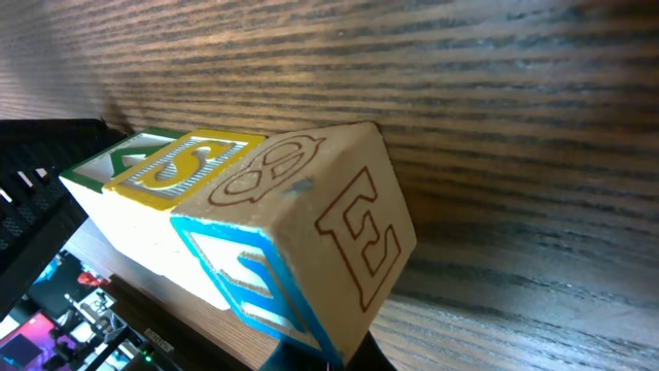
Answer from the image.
For my lab report, what is the width of the pale block at (296, 230)? (in millimetres) -> ~42 millimeters
What's the distance to the pale block at (296, 230) from the camera position? (in millimetres) -> ~47 millimeters
